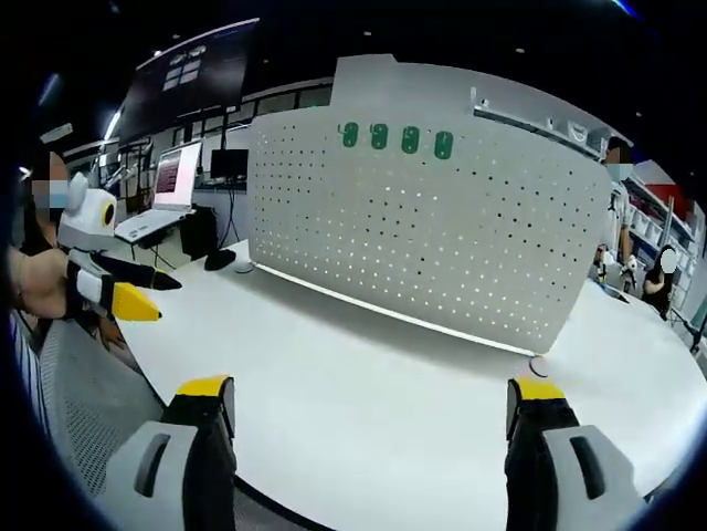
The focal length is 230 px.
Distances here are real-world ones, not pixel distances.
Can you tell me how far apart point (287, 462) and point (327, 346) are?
0.194 meters

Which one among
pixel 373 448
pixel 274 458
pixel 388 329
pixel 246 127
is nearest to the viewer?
pixel 274 458

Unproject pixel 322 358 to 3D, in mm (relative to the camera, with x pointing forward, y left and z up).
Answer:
(321, 67, -128)

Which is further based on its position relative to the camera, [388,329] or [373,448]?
[388,329]

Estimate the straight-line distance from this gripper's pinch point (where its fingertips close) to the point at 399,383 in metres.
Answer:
0.199

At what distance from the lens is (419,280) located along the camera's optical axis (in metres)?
0.394

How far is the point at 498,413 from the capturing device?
244mm

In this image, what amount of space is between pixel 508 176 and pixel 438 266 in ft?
0.607

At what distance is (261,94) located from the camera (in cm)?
314.4

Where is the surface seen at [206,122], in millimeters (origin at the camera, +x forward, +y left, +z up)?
(3693, 3848, 3561)

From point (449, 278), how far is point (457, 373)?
156 mm

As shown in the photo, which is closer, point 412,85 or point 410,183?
point 410,183

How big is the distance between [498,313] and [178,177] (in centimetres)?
99.7

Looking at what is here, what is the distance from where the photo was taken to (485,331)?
377 mm

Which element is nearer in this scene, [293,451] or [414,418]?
[293,451]

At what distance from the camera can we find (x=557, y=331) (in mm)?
316

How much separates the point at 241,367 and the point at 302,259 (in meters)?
0.265

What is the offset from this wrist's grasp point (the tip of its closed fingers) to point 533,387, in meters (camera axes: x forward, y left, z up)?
(-0.048, -0.067, 0.000)

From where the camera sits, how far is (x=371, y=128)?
32.7 centimetres

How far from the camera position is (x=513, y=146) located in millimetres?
254

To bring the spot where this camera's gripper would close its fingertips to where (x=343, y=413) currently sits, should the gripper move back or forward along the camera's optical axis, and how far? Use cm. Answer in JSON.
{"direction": "forward", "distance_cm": 11.5}

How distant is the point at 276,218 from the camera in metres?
0.471

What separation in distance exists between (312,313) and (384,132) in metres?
0.339

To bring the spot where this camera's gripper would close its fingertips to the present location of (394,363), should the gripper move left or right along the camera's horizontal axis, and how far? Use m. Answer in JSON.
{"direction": "right", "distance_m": 0.030}

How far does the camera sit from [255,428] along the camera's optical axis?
199 millimetres

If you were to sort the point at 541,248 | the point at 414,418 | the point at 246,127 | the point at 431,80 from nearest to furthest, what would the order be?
the point at 414,418 < the point at 541,248 < the point at 431,80 < the point at 246,127

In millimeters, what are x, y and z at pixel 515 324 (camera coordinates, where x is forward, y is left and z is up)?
(348, -263, -94)
